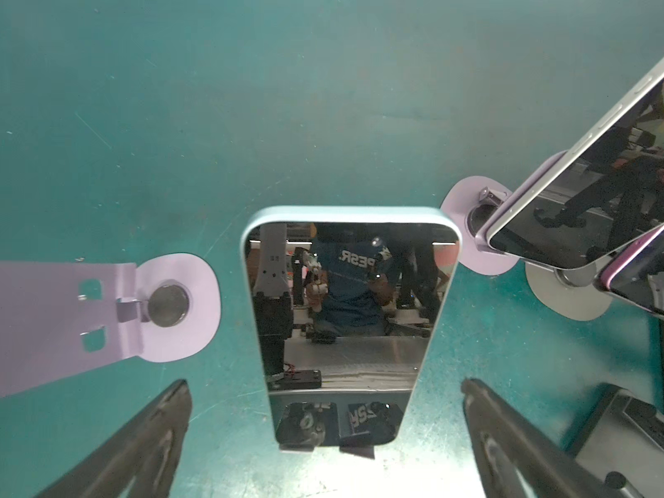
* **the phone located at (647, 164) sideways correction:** Right by 6.2 in.
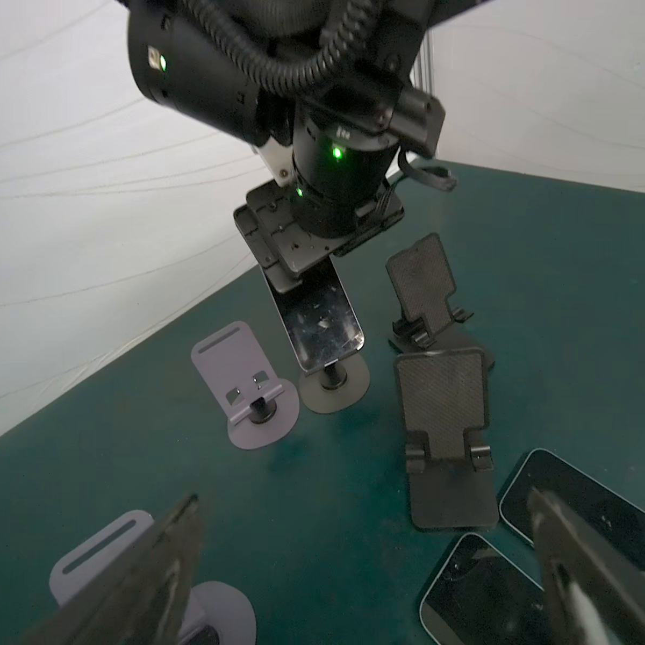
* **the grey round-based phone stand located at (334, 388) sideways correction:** Left by 1.2 in.
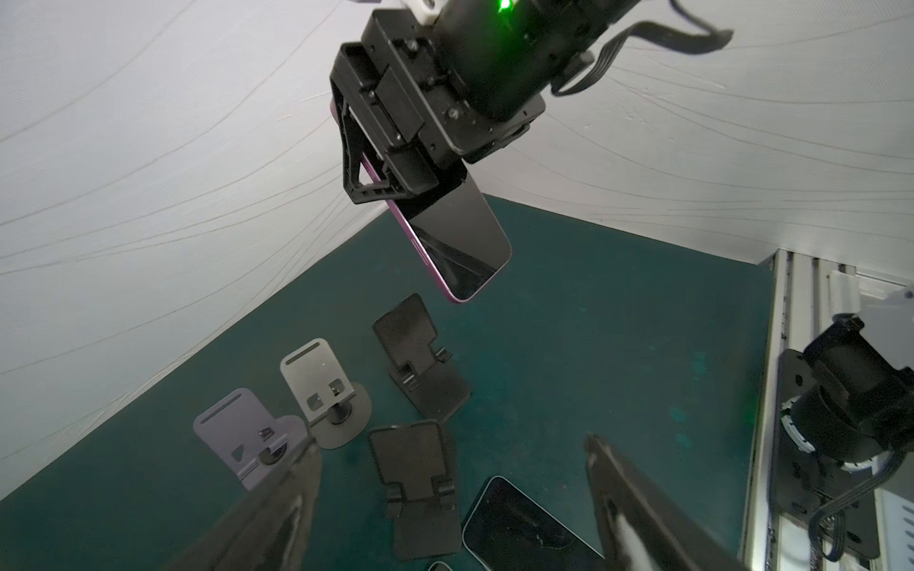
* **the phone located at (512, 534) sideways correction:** Right by 2.5 in.
